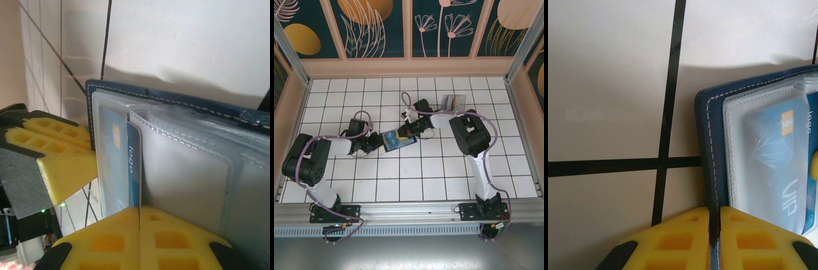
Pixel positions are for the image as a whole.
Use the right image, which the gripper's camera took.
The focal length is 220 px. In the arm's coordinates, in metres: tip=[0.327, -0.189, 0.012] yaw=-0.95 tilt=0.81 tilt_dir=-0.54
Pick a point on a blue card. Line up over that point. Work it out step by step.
Blue card: pixel (813, 109)
Going straight down, the gripper lands at: (709, 214)
Error right in the picture ~ 0.063 m
Error up in the picture ~ 0.043 m
Picture right, in the arm's axes = (cos(yaw), sin(yaw)) = (cos(-0.95), sin(-0.95)) = (0.582, -0.813)
Picture up, in the arm's axes = (-sin(yaw), cos(yaw)) = (0.813, 0.582)
Move = error right * picture right + error up * picture up = 0.063 * (0.582, -0.813) + 0.043 * (0.813, 0.582) = (0.072, -0.026) m
Goal = tip + move = (0.327, -0.189) + (0.072, -0.026) = (0.399, -0.215) m
Length of the move = sqrt(0.072**2 + (-0.026)**2) = 0.077 m
Lined up before moving (within 0.02 m)? 0.077 >= 0.02, so no
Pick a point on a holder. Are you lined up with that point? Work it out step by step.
Holder: pixel (708, 112)
Going straight down, the gripper lands at: (709, 214)
Error right in the picture ~ -0.008 m
Error up in the picture ~ 0.044 m
Picture right, in the arm's axes = (cos(yaw), sin(yaw)) = (cos(-0.95), sin(-0.95)) = (0.582, -0.813)
Picture up, in the arm's axes = (-sin(yaw), cos(yaw)) = (0.813, 0.582)
Move = error right * picture right + error up * picture up = -0.008 * (0.582, -0.813) + 0.044 * (0.813, 0.582) = (0.031, 0.032) m
Goal = tip + move = (0.327, -0.189) + (0.031, 0.032) = (0.358, -0.157) m
Length of the move = sqrt(0.031**2 + 0.032**2) = 0.045 m
Lined up (within 0.02 m)? 0.045 >= 0.02, so no
